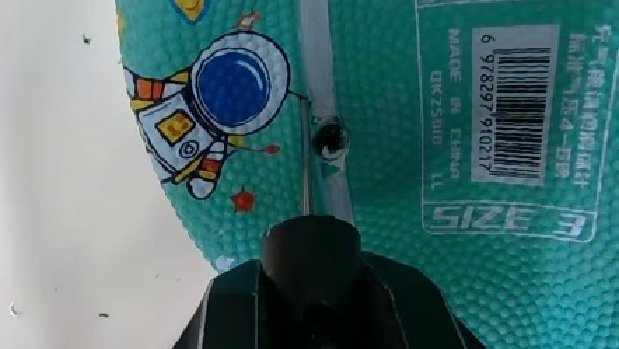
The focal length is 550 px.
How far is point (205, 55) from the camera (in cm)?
10.0
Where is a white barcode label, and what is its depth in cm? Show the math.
Location: (514, 58)
Opposite edges: (514, 182), (516, 27)
Span in pixels = sqrt((516 - 514)**2 + (182 - 27)**2) = 155 px
Physical span ~ 2.8 cm
Depth = focal length * physical span / span in pixels = 550 * 2.8 / 155 = 9.9 cm
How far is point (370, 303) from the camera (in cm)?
8.4
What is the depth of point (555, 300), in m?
0.107
